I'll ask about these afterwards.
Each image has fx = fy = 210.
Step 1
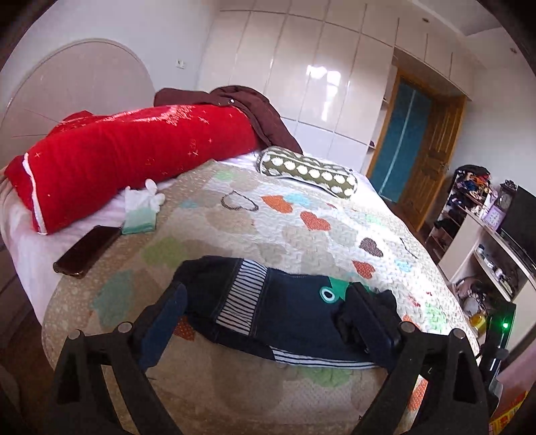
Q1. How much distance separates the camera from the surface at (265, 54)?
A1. 164.1cm

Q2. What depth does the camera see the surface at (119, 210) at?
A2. 38.3cm

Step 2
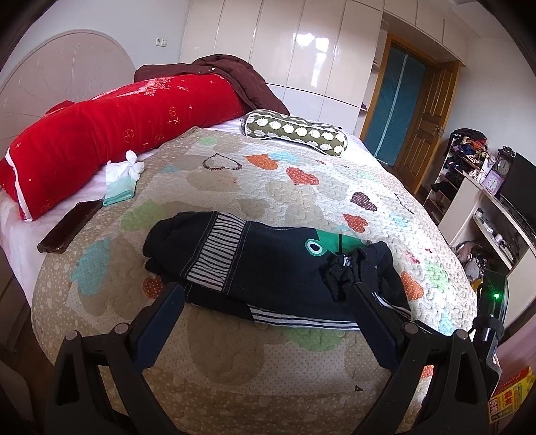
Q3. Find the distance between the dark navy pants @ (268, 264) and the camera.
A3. 24.8cm

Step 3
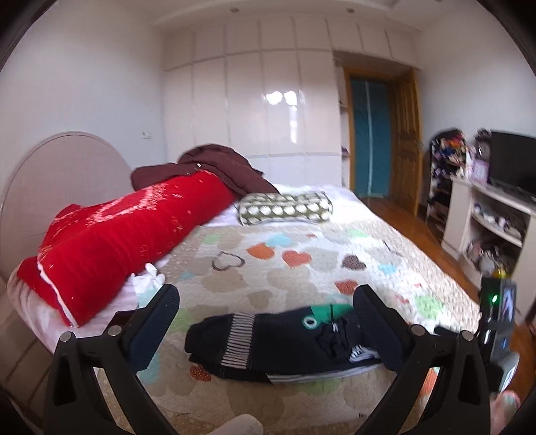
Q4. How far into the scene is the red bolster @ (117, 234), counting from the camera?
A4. 46.2cm

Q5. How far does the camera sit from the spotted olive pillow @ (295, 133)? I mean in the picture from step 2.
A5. 69.9cm

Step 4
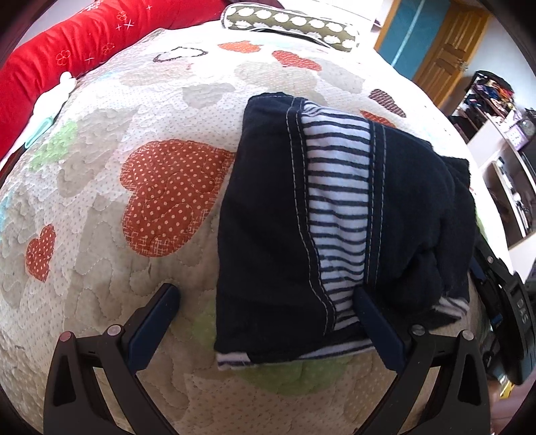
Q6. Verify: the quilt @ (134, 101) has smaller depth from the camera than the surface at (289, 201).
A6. no

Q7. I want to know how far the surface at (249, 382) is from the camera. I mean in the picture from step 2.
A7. 16.2cm

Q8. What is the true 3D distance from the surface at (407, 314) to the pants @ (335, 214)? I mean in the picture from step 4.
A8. 6.5cm

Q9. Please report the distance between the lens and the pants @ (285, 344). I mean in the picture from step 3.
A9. 30.5cm

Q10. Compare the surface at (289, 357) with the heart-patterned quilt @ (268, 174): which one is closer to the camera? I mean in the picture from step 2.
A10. the surface at (289, 357)

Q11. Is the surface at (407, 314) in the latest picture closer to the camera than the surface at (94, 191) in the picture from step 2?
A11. yes

